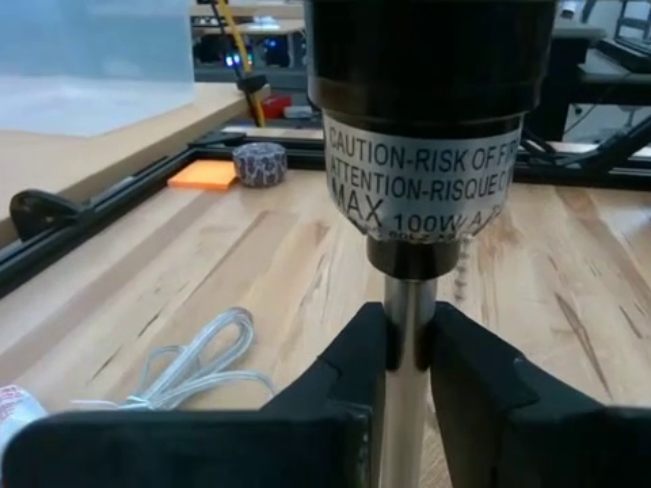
Which lies at a shorter distance from the camera: the black socket at (429, 110) or the surface at (40, 408)? -> black socket at (429, 110)
Camera-to-surface at (436, 311) range in cm? Roughly is fine. Leave out the unit. -> 9
For this image, determine the depth of the surface at (282, 91). (in cm) Roughly is fine. Leave out the unit. -> 217
